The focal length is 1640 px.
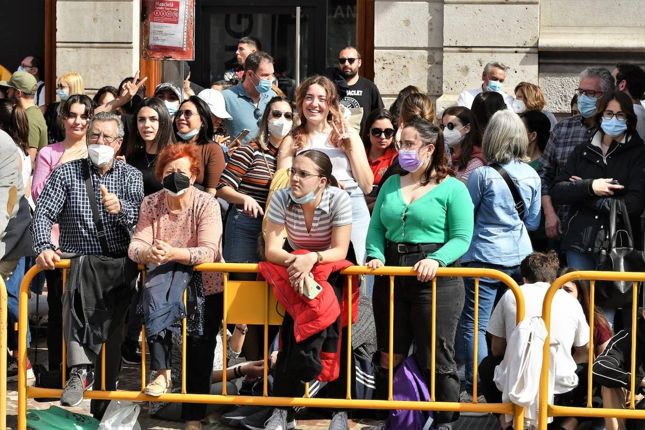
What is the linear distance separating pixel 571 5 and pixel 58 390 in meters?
10.2

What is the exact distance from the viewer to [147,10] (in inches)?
483

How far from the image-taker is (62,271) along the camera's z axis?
10178 mm

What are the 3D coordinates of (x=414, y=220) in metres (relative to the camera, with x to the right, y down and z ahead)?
(0.54, 0.03, 9.61)

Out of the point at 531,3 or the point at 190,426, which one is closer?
the point at 190,426

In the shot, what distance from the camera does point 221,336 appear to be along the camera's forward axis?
1210 centimetres

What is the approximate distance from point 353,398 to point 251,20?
1103cm

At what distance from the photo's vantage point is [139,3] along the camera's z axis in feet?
64.2

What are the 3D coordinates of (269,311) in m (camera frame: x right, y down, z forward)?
(-0.31, 0.56, 9.58)

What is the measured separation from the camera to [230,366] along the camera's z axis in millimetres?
11373

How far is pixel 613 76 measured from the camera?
14643 millimetres

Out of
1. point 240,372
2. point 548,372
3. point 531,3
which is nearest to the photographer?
point 548,372

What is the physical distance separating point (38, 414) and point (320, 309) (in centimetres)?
216

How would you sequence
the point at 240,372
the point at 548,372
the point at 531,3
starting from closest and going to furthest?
the point at 548,372 < the point at 240,372 < the point at 531,3

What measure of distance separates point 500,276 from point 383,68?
384 inches

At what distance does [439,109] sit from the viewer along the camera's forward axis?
59.2 ft

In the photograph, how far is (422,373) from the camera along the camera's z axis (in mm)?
9617

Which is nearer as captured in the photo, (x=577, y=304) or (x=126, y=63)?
(x=577, y=304)

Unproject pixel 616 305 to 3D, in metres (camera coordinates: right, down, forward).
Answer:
(1.93, 0.59, 10.78)

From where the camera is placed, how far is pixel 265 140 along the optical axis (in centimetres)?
1168

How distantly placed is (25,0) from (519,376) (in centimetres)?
1381

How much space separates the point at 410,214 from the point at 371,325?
1.01m

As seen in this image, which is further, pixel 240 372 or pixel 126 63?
pixel 126 63
